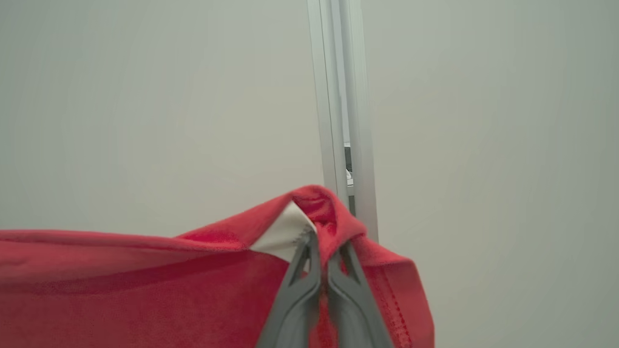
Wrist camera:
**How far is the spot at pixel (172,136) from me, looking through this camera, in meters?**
approx. 0.472 meters

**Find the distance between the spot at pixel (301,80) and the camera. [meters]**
approx. 0.447 meters

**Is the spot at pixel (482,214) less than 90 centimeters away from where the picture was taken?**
yes

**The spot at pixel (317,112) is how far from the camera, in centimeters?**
approx. 44.8 centimeters

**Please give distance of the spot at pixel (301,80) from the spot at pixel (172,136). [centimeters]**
approx. 21.2 centimeters

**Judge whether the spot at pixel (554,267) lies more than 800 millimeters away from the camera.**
no

